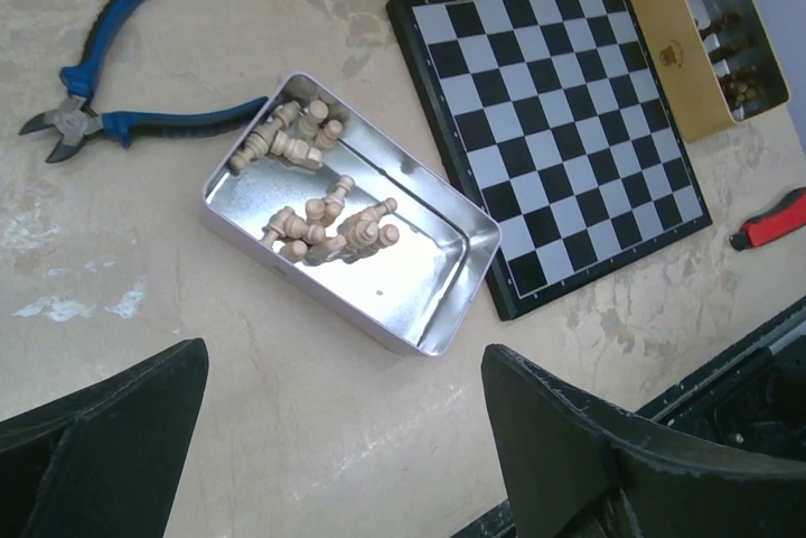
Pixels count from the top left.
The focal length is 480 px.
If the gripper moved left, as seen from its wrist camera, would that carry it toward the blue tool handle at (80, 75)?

yes

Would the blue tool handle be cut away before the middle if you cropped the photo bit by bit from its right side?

no

